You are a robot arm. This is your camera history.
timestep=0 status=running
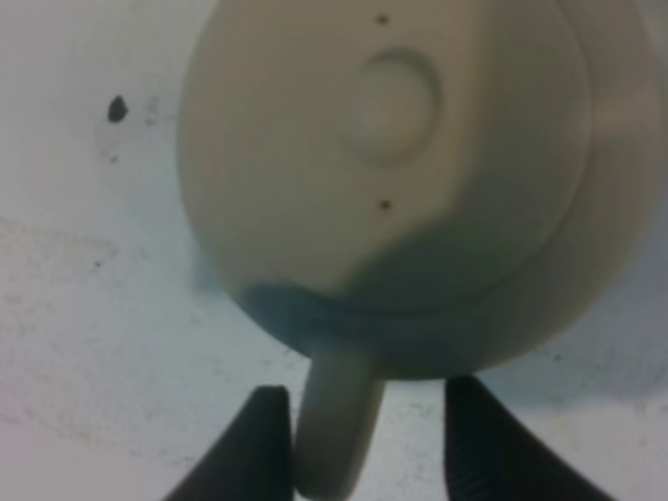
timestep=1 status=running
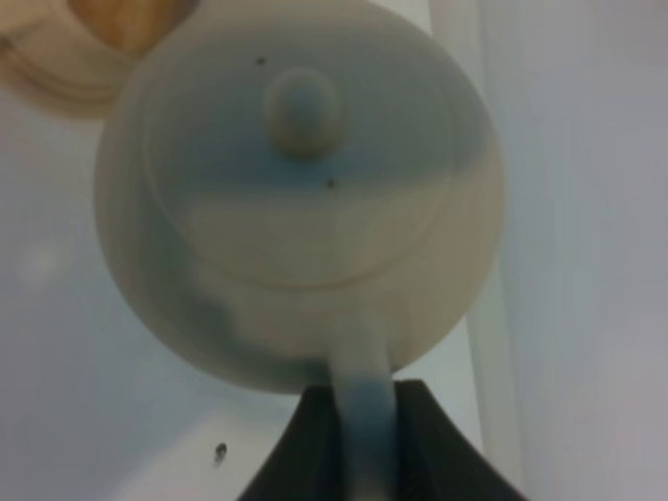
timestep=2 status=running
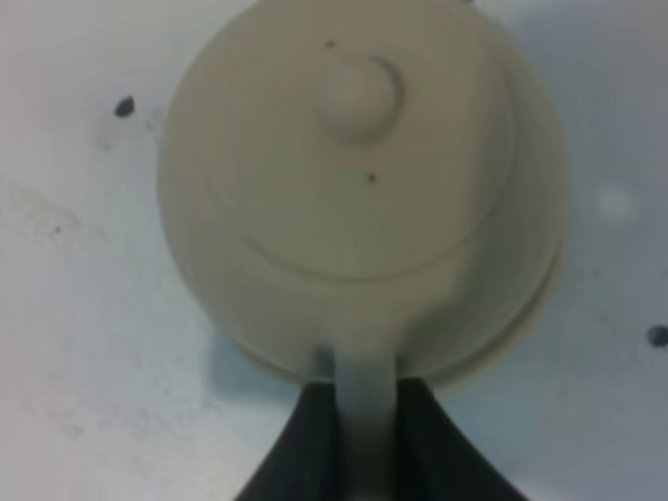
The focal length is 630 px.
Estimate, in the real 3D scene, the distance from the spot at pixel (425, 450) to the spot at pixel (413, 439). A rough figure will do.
4 millimeters

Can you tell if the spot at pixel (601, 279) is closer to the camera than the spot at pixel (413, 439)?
no

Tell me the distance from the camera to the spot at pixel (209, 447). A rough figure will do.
Estimated at 192 millimeters.

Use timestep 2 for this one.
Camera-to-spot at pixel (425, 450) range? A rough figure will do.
Somewhere near 90 millimeters.

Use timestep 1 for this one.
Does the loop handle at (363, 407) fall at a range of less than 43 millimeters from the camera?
no

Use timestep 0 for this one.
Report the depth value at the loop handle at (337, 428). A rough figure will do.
Looks like 108 millimeters.

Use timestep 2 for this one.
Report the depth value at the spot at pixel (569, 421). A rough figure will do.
Looks like 191 millimeters.

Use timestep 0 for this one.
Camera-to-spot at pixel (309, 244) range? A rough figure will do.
109 millimeters, roughly.

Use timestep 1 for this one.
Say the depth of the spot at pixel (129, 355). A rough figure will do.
About 228 millimeters from the camera.

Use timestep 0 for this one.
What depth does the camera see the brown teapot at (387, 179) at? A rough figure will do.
It's 103 millimeters away.

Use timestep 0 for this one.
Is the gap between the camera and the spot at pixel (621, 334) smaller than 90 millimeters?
no

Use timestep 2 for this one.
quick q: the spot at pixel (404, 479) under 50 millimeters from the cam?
no

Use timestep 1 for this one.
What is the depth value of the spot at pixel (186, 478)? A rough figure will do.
Depth: 255 millimeters.

